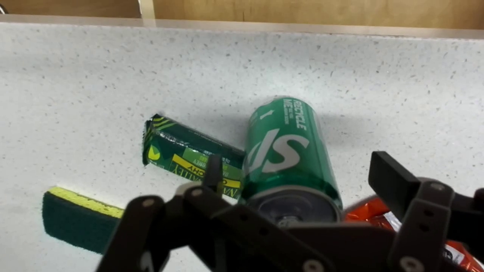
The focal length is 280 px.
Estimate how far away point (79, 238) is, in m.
0.317
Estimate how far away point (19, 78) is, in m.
0.238
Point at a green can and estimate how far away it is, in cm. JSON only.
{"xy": [289, 151], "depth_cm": 16.2}
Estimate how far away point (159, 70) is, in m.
0.220
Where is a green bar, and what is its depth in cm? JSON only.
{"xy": [189, 155], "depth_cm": 23.6}
